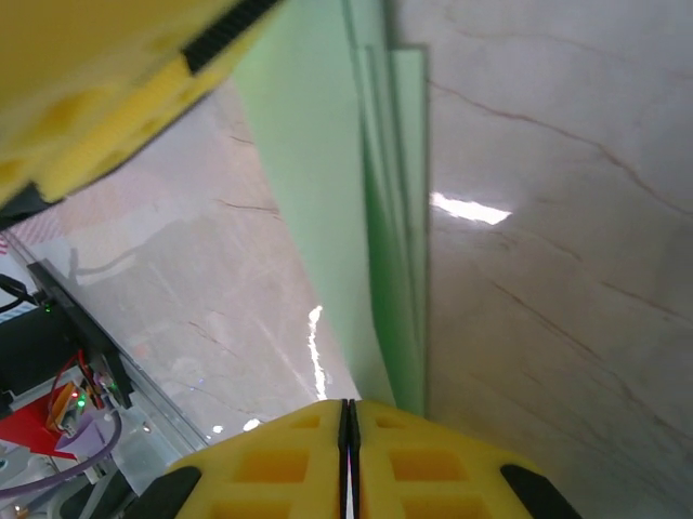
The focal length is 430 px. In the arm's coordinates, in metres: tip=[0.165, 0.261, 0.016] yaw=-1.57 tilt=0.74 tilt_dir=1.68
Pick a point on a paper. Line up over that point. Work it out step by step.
Paper: at (325, 195)
Where the gripper would land: (371, 400)
Error right in the image ≈ -0.013 m
Error up in the image ≈ 0.046 m
Image right, in the arm's axes = (cos(yaw), sin(yaw)) = (cos(-1.57), sin(-1.57)) = (0.001, -1.000)
Image up, in the arm's axes = (-sin(yaw), cos(yaw)) = (1.000, 0.001)
Move = error right × image right + error up × image up = -0.013 × (0.001, -1.000) + 0.046 × (1.000, 0.001) = (0.046, 0.013) m
New position = tip + move = (0.165, 0.261) + (0.046, 0.013) = (0.211, 0.274) m
Length of the move = √(0.046² + 0.013²) = 0.048 m
Lined up before moving (within 0.02 m)? 0.048 ≥ 0.02, so no
